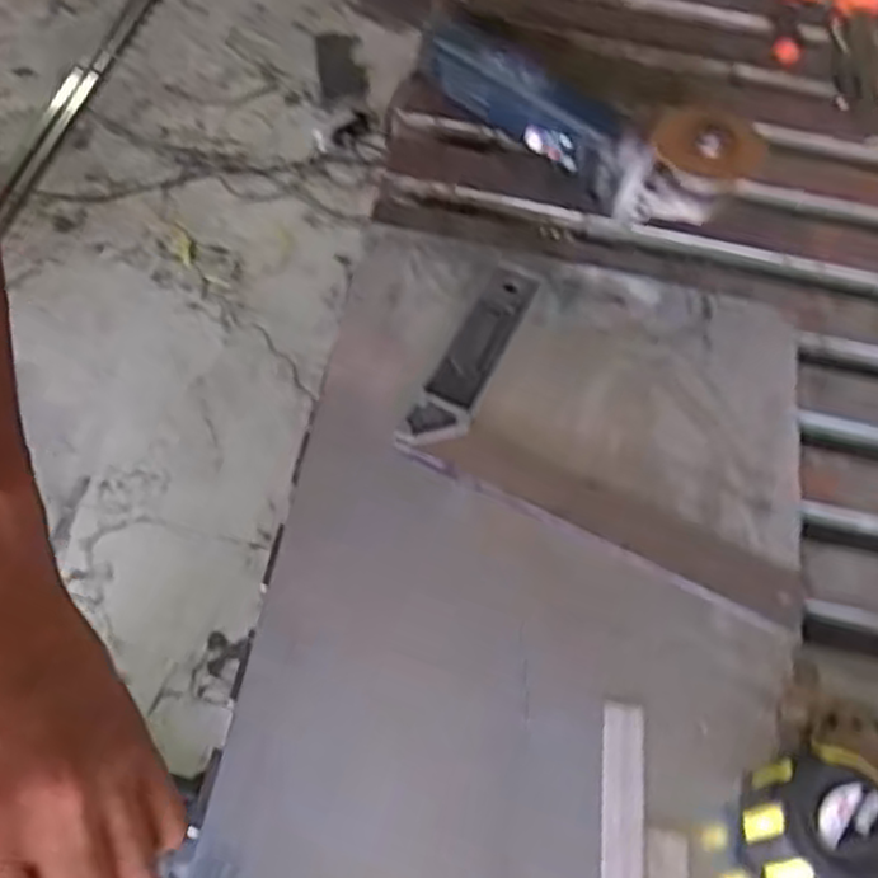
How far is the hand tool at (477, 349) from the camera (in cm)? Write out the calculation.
Opposite edges: (522, 271), (417, 449)
True size parallel to the image plane ≈ 15.1 cm
Apparent size = √((522 − 417)² + (449 − 271)²) = 207 px
Focal length ≈ 920 px
Distance from the camera = focal length × true size / apparent size = 920 × 15.1 / 207 = 67.1 cm
